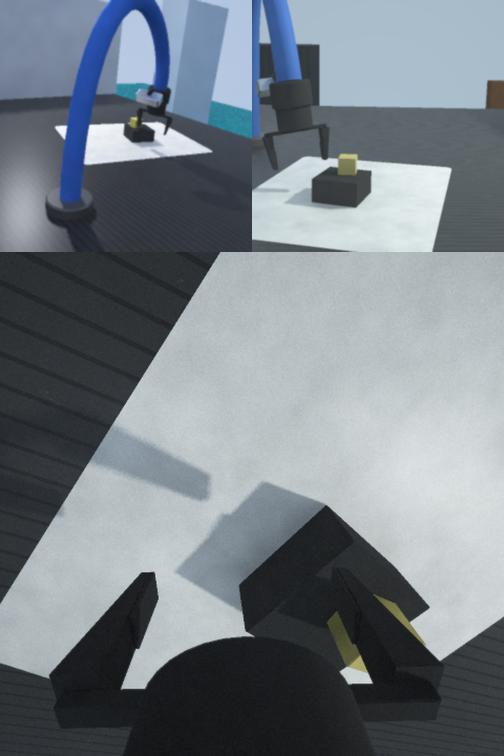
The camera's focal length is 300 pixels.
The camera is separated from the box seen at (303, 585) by 16.3 centimetres.
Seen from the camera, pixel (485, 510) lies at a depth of 20.7 centimetres.
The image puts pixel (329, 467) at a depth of 17.8 centimetres.
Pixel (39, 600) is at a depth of 19.3 centimetres.
